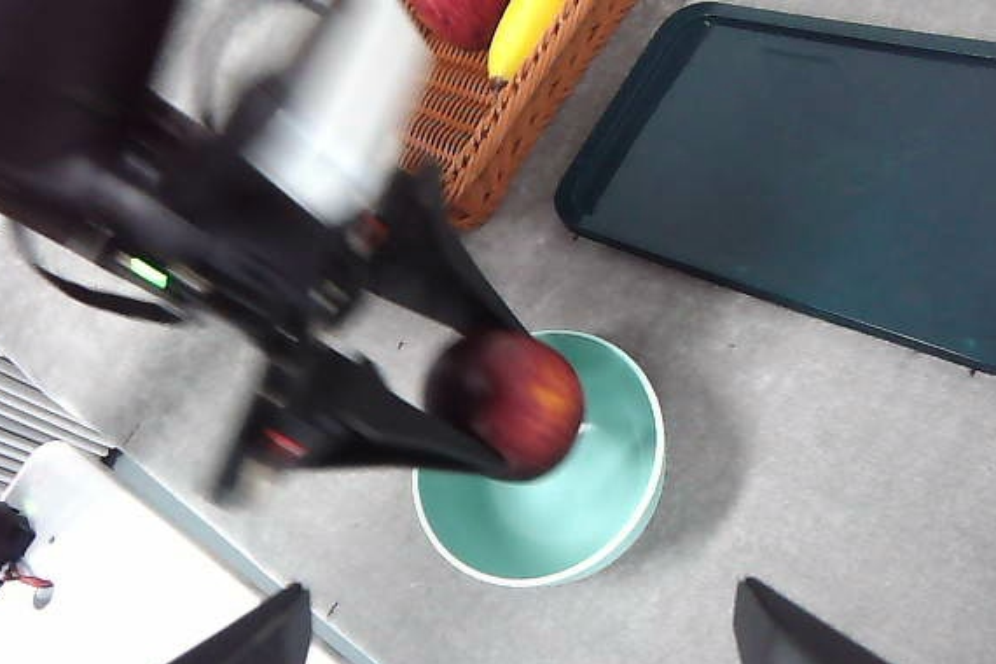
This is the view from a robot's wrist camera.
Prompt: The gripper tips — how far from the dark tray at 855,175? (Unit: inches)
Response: Estimated at 13.7 in.

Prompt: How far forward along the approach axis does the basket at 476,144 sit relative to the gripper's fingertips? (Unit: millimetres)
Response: Approximately 350 mm.

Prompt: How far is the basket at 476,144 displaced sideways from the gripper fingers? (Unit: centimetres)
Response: From here, 2.5 cm to the left.

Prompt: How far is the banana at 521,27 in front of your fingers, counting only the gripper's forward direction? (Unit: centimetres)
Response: The banana at 521,27 is 40.2 cm ahead.

